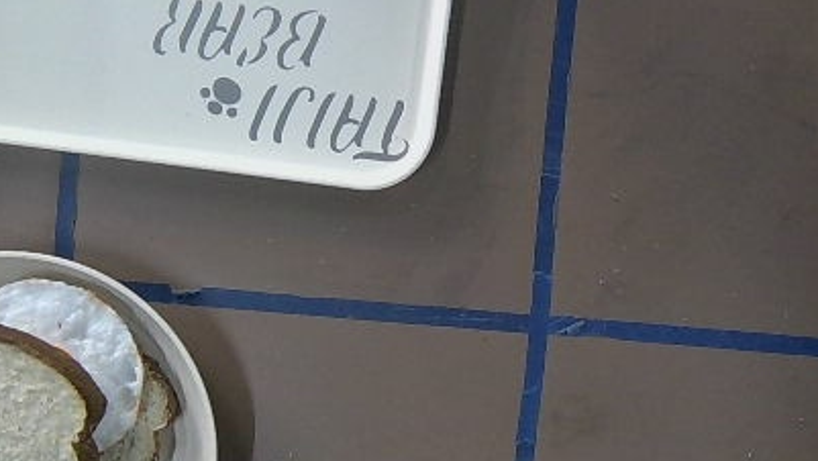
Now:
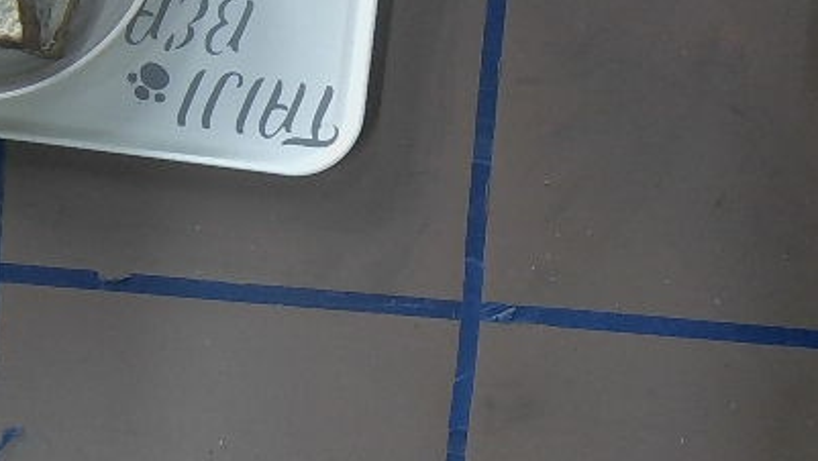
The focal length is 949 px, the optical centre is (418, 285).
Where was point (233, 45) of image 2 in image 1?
[305, 60]
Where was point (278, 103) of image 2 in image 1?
[349, 117]
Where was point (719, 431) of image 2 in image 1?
[786, 445]
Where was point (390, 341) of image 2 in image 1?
[459, 355]
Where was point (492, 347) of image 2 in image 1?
[560, 361]
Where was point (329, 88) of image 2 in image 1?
[400, 103]
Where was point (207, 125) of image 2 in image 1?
[278, 140]
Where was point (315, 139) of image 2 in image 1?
[385, 154]
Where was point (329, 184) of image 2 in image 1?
[399, 198]
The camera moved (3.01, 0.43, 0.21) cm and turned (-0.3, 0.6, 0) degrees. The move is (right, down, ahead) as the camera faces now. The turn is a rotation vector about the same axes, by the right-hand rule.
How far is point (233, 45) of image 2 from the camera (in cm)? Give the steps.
Match in image 1: (305, 60)
Lens distortion: small
With the camera's turn undone = (305, 60) rotated by (0.3, -0.6, 0) degrees = (295, 54)
Disparity in x = 295 - 233 = 62 px
Pixels from centre = 295 - 418 = -123 px
Depth = (focal length × move right - pixels from centre × move ahead) / disparity = (949 × 3.01 - (-123) × 0.21) / 62 = (2856.49 - (-25.83)) / 62 = 2882.32 / 62 = 46.5 cm
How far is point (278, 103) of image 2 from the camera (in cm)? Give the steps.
Match in image 1: (349, 117)
Lens distortion: small
With the camera's turn undone = (349, 117) rotated by (0.3, -0.6, 0) degrees = (339, 112)
Disparity in x = 339 - 278 = 61 px
Pixels from centre = 339 - 418 = -79 px
Depth = (focal length × move right - pixels from centre × move ahead) / disparity = (949 × 3.01 - (-79) × 0.21) / 61 = (2856.49 - (-16.59)) / 61 = 2873.08 / 61 = 47.1 cm
